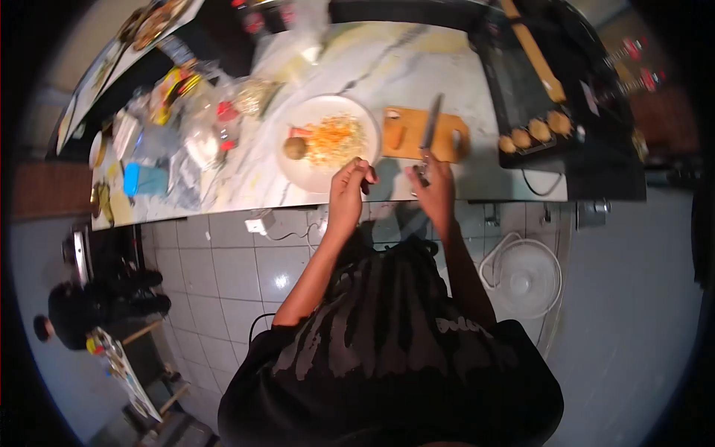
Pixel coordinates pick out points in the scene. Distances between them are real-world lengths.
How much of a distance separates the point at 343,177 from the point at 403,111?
323mm

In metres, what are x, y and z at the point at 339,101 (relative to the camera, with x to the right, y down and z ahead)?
(-0.057, -0.337, 0.532)

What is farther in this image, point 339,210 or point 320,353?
point 339,210

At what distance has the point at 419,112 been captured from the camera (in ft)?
1.73

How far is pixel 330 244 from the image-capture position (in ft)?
1.15

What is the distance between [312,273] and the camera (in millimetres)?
365

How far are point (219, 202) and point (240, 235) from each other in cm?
102.0

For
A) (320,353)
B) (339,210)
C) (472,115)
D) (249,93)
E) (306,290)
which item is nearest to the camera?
(320,353)

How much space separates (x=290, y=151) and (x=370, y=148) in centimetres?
19.0

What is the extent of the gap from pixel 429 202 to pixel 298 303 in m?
0.31

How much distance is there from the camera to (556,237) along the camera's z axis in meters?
1.42

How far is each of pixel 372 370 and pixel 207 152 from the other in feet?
2.01

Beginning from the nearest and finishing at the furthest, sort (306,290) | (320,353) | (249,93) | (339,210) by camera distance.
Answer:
(320,353) → (339,210) → (306,290) → (249,93)

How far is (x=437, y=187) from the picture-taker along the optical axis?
1.435ft

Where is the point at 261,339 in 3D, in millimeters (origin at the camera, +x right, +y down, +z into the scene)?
(-171, 189, 338)

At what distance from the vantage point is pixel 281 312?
0.39 m

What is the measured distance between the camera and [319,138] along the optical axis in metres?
0.51

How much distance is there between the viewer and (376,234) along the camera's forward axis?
1.43 m

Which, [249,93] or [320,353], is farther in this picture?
[249,93]

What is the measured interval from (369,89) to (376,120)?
103 millimetres

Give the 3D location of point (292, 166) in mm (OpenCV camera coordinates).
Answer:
(-171, -160, 540)

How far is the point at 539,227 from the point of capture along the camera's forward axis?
1.38 metres

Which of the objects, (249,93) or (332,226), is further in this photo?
(249,93)
